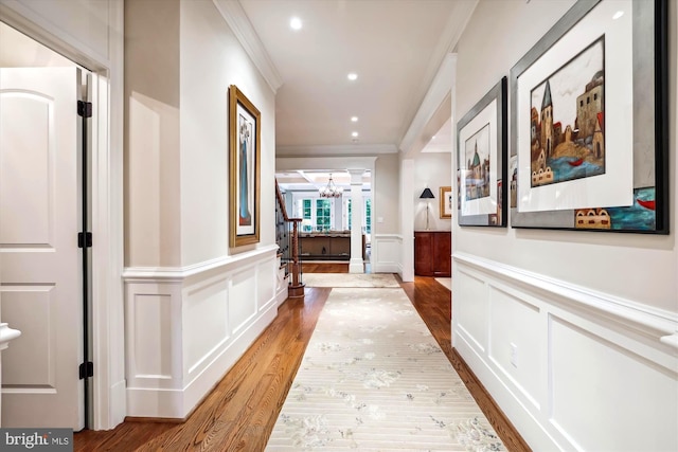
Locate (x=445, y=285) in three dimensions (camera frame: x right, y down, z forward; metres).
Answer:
(1.92, 1.07, 5.74)

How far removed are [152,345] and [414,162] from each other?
6.32 m

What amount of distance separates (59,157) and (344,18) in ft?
7.13

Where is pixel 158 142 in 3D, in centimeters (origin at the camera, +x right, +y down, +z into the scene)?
(-104, -48, 183)

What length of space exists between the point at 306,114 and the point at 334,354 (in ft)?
11.6

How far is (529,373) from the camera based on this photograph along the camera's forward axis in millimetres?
1580

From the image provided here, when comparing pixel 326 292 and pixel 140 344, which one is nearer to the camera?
pixel 140 344

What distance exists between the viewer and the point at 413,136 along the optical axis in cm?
498

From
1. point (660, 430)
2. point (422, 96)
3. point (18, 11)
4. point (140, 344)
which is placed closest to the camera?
point (660, 430)

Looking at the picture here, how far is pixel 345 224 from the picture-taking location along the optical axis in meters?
14.3

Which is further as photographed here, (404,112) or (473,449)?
(404,112)

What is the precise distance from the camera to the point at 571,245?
1258mm

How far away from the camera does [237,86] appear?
265 centimetres

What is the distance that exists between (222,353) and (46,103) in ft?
6.08

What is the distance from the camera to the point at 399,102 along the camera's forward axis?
434 centimetres

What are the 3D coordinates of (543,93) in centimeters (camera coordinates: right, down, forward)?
(92, -60, 143)

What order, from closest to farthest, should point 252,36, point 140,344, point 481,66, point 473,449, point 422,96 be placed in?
point 473,449 → point 140,344 → point 481,66 → point 252,36 → point 422,96

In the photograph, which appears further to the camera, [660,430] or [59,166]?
[59,166]

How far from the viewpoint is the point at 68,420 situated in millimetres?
1713

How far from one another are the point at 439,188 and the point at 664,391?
254 inches

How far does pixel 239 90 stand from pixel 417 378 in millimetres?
2653

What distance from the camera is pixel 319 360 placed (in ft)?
8.50

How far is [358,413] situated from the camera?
1.86 meters
